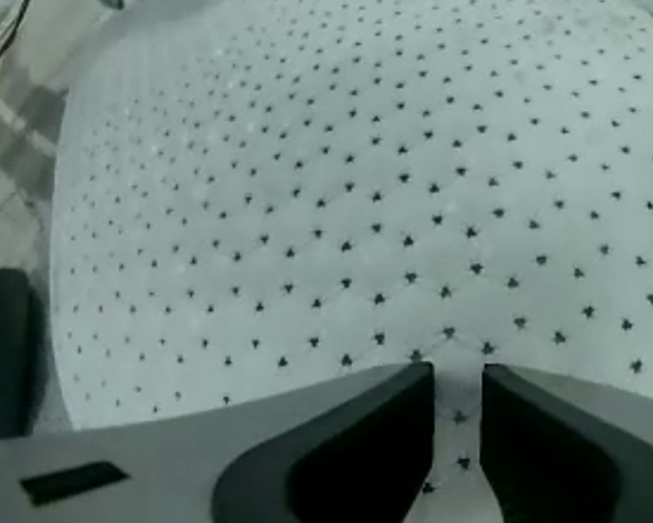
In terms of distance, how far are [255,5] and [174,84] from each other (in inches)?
3.16

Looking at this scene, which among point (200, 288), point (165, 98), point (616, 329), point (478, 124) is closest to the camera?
point (616, 329)

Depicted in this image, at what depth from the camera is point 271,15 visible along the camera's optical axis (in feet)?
0.709

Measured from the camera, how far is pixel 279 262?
0.508 ft

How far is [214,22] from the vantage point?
24.3cm

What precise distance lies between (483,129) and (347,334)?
9.8 cm

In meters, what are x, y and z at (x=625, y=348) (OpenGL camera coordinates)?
(0.098, -0.036, -0.096)

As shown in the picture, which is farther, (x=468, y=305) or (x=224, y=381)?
(x=224, y=381)

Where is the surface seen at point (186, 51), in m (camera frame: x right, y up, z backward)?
(-0.111, 0.145, -0.243)

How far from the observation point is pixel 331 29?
0.187 meters

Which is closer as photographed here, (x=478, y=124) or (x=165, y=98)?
(x=478, y=124)

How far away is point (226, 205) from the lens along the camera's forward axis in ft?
0.563

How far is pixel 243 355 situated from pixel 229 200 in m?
0.068

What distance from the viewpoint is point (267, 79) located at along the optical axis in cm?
18.9

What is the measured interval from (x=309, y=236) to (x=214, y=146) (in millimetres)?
77

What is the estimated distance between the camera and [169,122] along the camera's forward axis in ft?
0.707

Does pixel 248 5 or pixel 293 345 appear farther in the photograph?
pixel 248 5

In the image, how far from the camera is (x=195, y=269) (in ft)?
0.564

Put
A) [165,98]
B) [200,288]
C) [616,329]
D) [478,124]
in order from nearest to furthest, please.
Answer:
[616,329] < [478,124] < [200,288] < [165,98]

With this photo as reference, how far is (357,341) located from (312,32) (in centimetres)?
17.4

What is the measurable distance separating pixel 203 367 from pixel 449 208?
123mm

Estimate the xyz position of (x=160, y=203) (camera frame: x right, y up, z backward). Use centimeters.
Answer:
(-8.7, 2.7, -19.0)

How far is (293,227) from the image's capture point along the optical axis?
0.155 metres
